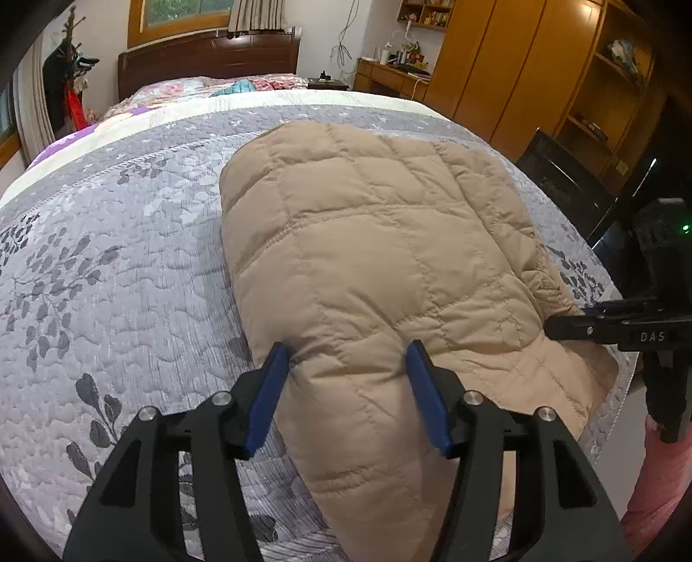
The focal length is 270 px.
| the grey floral bedspread seen at (x=121, y=277) depth from viewpoint | 17.2cm |
| camera-to-surface at (x=292, y=81) distance | 174.3cm |
| farther from lens, the surface at (x=333, y=304) or the surface at (x=269, y=200) | The surface at (x=269, y=200) |
| range to the surface at (x=187, y=414) | 6.7cm |
| shallower of the surface at (x=431, y=71) and the surface at (x=444, y=221) | The surface at (x=444, y=221) |
| d(the grey floral bedspread seen at (x=121, y=277), the surface at (x=187, y=414)) | 19.0cm |
| the surface at (x=178, y=256) camera range | 19.9cm |
| Euclidean distance the surface at (x=292, y=81) to the surface at (x=444, y=221) | 238.9cm |
